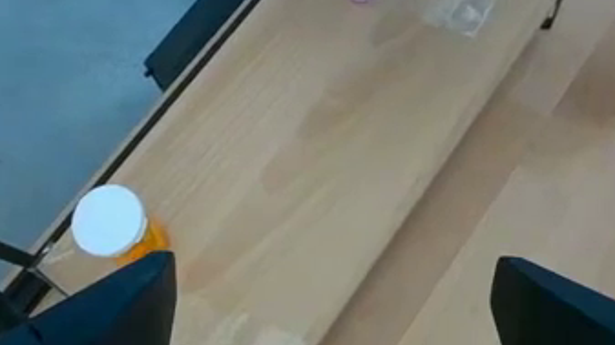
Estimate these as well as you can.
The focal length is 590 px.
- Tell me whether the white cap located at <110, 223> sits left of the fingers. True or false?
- True
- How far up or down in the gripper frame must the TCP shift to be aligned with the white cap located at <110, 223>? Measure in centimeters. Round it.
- Move the gripper 9 cm down.
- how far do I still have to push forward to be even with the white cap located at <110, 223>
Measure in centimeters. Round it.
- 24 cm or so.
